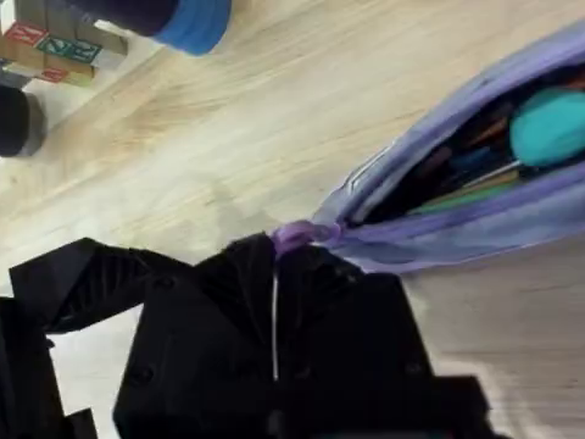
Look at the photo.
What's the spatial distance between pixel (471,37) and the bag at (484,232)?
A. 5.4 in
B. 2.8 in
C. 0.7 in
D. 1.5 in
A

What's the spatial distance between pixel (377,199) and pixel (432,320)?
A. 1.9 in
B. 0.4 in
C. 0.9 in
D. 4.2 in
D

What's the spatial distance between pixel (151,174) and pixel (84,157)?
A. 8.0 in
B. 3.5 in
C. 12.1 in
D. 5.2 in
D

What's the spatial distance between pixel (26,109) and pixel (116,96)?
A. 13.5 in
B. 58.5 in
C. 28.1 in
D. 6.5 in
D

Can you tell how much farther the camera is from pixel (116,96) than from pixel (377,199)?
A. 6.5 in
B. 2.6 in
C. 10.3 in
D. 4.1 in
C

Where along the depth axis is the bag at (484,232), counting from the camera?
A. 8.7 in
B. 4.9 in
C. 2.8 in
A

